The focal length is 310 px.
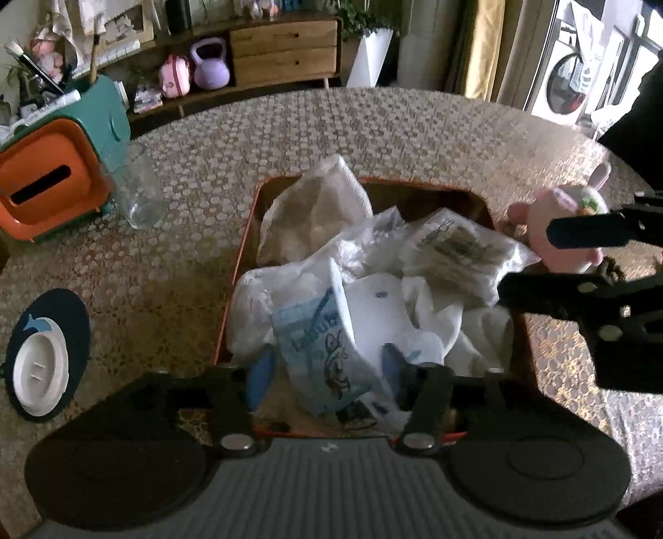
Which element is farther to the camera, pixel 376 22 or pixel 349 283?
pixel 376 22

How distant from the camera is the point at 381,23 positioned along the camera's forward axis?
1.144m

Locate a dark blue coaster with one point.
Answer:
[42, 365]

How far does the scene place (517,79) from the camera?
1.164m

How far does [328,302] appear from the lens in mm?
154

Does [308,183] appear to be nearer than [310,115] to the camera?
Yes

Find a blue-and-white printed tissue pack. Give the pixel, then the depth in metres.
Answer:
[321,353], 0.143 metres

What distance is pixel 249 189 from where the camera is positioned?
0.317m

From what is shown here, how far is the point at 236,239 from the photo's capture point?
10.91 inches

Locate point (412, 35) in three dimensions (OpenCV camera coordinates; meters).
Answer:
(0.442, -1.271, 1.226)

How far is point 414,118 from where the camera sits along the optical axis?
16.62 inches

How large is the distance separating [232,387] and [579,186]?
0.317 m

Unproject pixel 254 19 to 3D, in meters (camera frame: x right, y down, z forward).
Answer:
(-0.349, -1.212, 1.058)

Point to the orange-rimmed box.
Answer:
[245,265]

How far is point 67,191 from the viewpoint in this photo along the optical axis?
0.788ft

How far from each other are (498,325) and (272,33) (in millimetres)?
1476

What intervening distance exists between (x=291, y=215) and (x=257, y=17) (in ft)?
4.786

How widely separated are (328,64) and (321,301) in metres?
1.542

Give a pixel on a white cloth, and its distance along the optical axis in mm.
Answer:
(319, 203), 226 mm

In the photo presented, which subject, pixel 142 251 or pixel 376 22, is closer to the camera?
pixel 142 251

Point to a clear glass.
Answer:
(137, 191)

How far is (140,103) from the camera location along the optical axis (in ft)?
3.640
